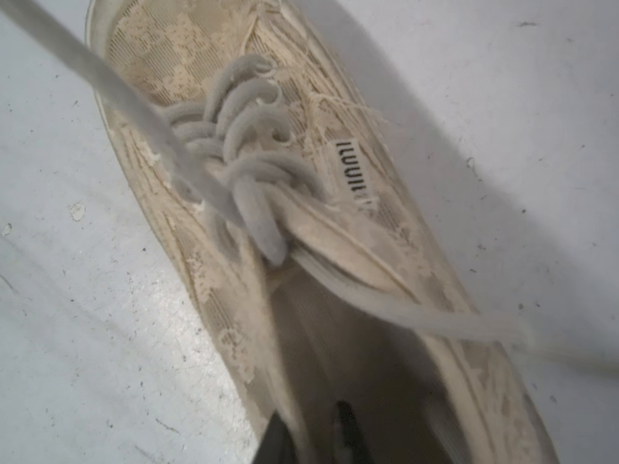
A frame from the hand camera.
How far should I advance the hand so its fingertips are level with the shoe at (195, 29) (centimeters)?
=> around 9.8 centimeters
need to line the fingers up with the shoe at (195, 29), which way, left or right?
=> left
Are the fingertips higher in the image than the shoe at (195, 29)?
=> no
